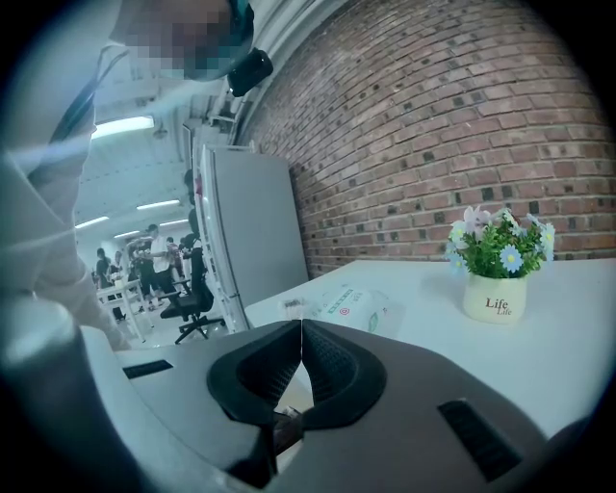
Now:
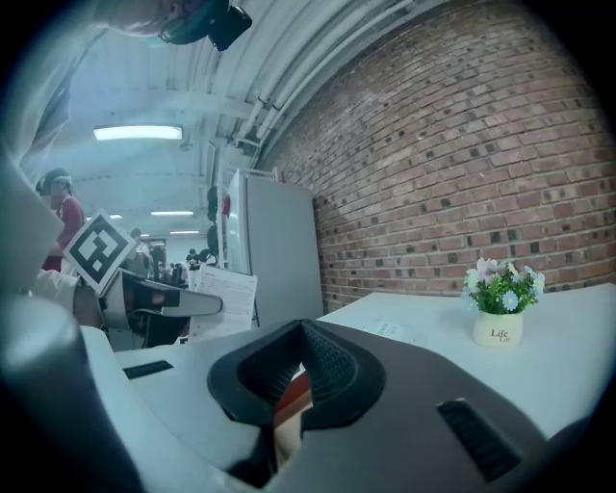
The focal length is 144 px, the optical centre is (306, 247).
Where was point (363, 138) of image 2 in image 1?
[336, 97]
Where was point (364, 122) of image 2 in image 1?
[336, 81]
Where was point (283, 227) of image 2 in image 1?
[257, 199]
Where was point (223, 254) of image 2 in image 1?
[205, 236]
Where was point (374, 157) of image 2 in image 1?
[349, 115]
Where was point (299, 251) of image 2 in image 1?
[277, 223]
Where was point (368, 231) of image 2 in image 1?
[346, 195]
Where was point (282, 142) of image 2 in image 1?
[258, 115]
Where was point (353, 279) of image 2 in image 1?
[336, 248]
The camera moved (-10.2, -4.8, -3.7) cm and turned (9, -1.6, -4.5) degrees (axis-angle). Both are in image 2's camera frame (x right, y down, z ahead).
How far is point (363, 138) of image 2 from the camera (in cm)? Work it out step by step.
In image 1: (336, 97)
Lens distortion: too large to triangulate
Estimated depth ≈ 73.4 cm
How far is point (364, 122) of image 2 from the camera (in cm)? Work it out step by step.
In image 1: (336, 81)
Lens distortion: too large to triangulate
Estimated depth ≈ 70.8 cm
